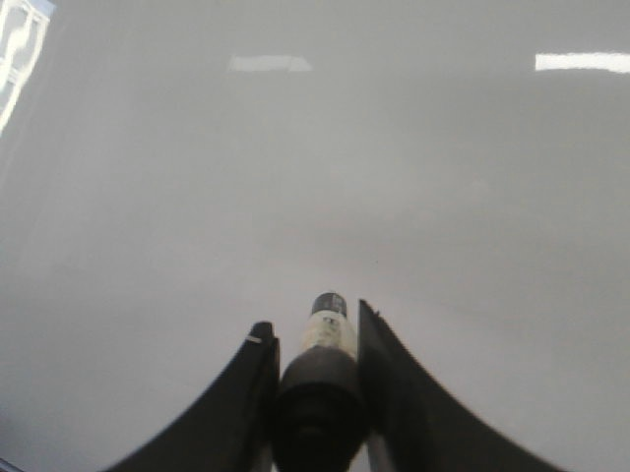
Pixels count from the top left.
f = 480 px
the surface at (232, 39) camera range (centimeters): 29
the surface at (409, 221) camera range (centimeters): 26
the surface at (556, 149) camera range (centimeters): 22
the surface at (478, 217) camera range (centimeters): 25
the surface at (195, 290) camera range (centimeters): 34
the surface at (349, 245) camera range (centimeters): 28
